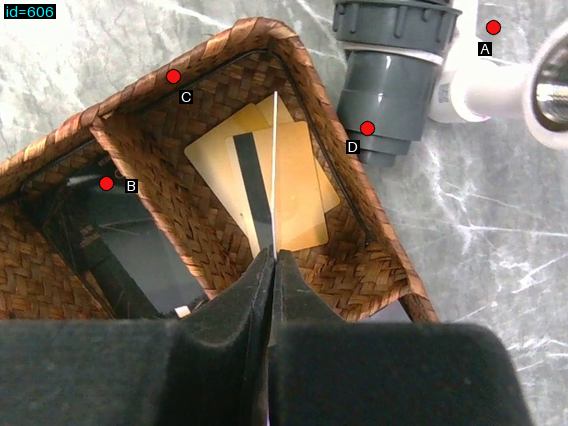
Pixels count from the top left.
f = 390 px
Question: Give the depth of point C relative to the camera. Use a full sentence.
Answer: The distance between the lens and point C is 0.175 metres.

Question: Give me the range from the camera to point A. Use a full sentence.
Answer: Point A is at a depth of 0.251 metres.

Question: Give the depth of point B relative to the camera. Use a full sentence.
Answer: The scene depth at point B is 0.242 metres.

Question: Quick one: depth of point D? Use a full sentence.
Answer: From where the picture was taken, point D is about 0.210 metres away.

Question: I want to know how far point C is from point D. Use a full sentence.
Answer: Measured point to point, point C and point D are 0.103 metres apart.

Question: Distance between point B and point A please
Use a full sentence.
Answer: Going straight from point B to point A covers 0.272 metres.

